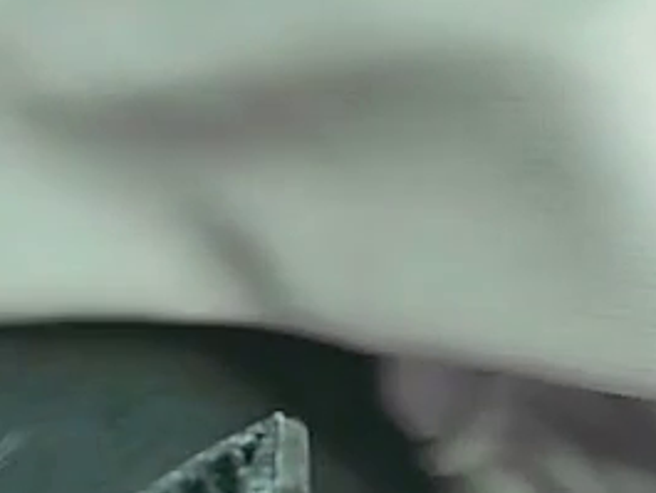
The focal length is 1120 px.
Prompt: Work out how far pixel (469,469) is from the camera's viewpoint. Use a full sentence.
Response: The range from the camera to pixel (469,469) is 0.176 metres.

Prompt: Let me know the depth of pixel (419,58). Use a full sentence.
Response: Along the camera's viewing axis, pixel (419,58) is 0.166 metres out.

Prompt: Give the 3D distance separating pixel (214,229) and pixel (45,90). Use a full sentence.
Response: Pixel (214,229) and pixel (45,90) are 0.036 metres apart.

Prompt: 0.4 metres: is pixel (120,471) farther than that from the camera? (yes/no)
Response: No

